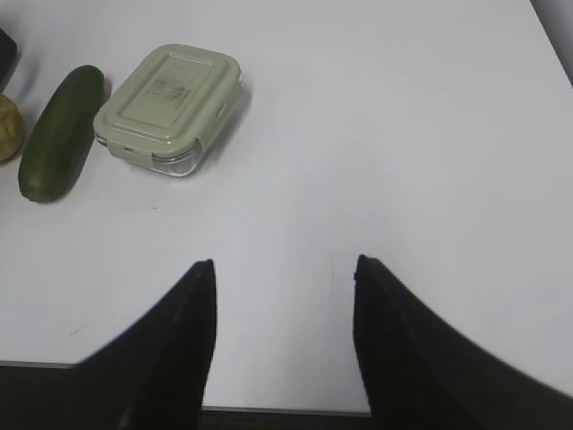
### What's the z-distance of the point at (x=103, y=241) from the camera?
approximately 39.6 centimeters

### What's the z-distance of the point at (x=495, y=30) from the camera?
approximately 55.4 centimeters

### What's the z-distance of the point at (x=273, y=213) from the camera?
approximately 40.9 centimeters

### What's the z-distance of the point at (x=391, y=93) from the camera?
approximately 49.4 centimeters

### What's the z-distance of the point at (x=314, y=317) from the camera?
approximately 35.3 centimeters

